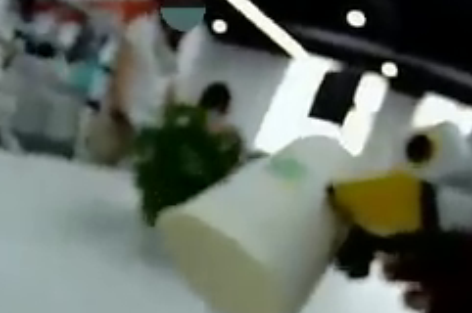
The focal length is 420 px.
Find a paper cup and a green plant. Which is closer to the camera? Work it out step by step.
Paper cup: pixel (253, 243), depth ~ 14.5 cm
Green plant: pixel (185, 155), depth ~ 74.2 cm
Compare the depths: 14.5 < 74.2
Closer: paper cup
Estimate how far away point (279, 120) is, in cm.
541.8
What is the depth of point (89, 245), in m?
0.707
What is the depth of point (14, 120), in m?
2.120
